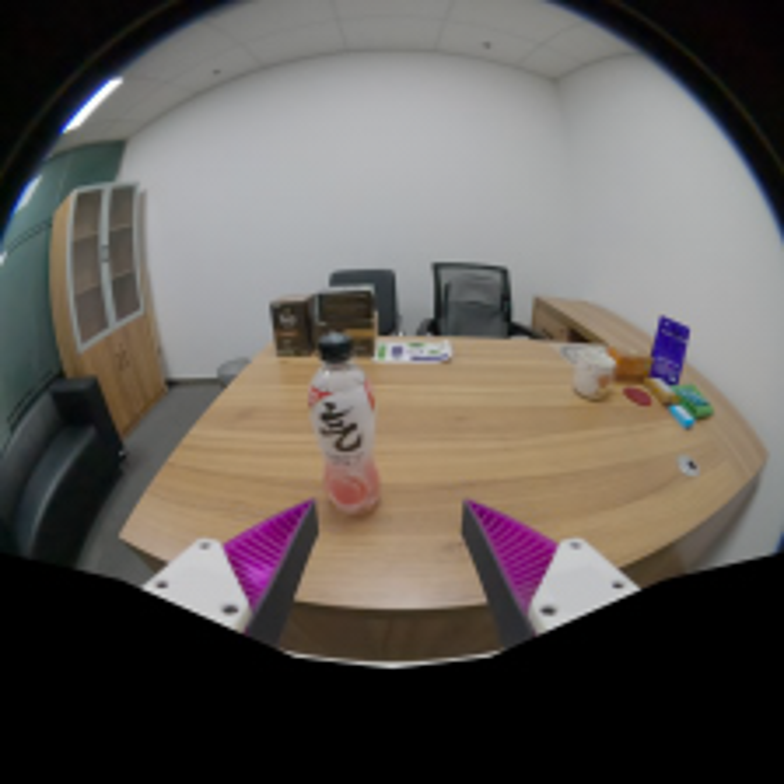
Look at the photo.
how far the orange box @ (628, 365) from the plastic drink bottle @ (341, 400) 75.4 cm
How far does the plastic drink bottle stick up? 20.7 cm
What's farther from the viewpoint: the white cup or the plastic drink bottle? the white cup
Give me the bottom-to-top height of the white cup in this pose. 8.7 cm
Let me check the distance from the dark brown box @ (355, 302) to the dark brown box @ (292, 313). 16.2 cm
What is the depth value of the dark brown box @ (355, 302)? 68.7 cm
